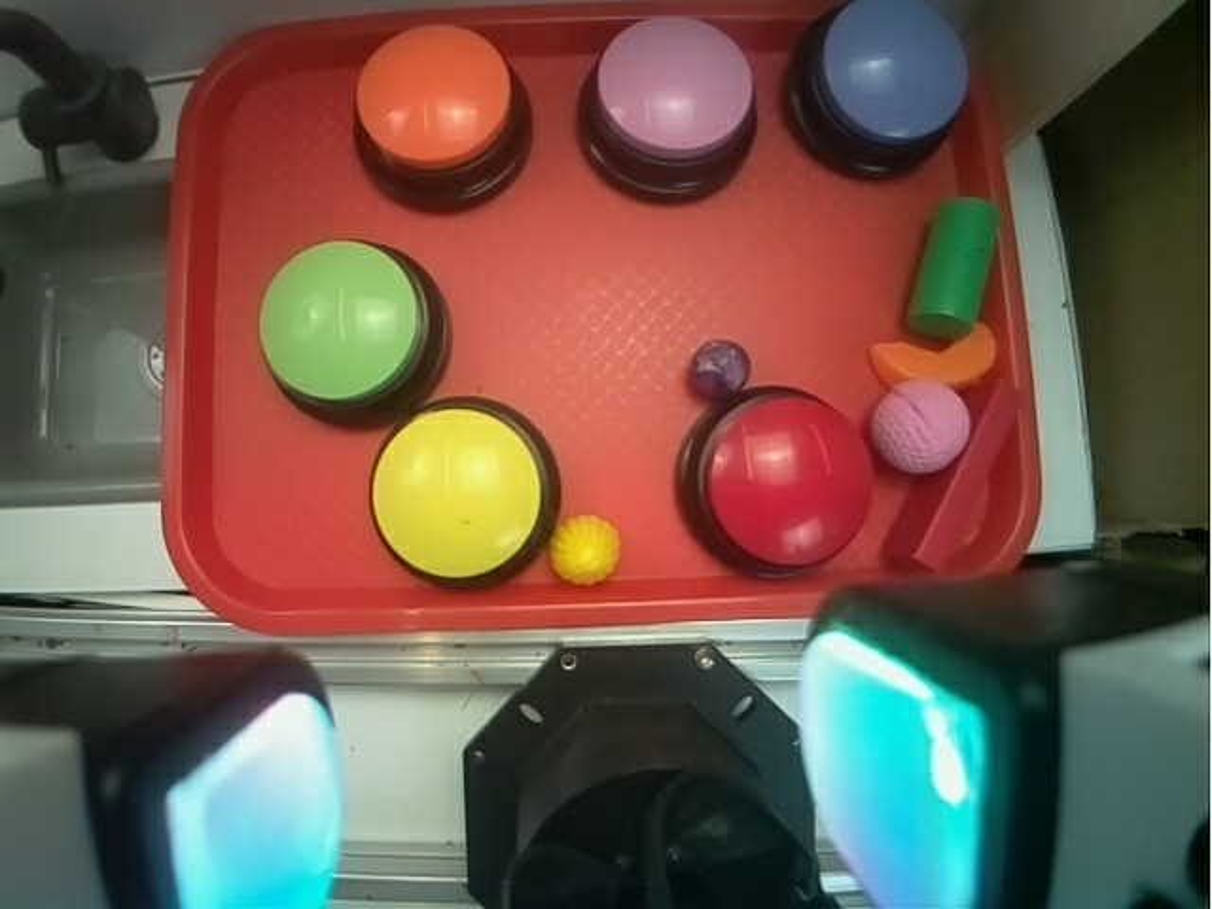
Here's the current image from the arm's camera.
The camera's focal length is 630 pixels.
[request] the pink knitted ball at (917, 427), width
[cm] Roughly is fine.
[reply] 4 cm
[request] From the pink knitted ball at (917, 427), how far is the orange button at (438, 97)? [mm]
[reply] 262 mm
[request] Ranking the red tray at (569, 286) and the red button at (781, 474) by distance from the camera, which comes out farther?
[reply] the red tray
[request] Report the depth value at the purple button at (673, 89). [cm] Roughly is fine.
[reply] 28 cm
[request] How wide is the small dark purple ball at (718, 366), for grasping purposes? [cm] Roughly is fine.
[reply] 3 cm
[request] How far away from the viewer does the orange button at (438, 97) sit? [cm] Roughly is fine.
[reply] 28 cm
